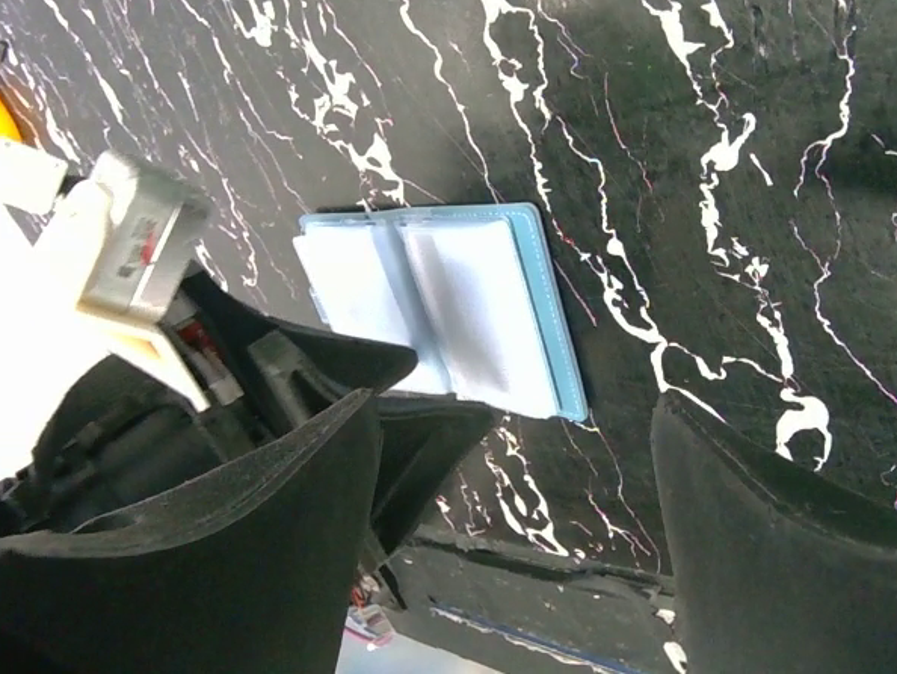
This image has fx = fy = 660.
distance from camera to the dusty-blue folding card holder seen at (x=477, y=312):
296 mm
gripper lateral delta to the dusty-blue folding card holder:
left 17 mm
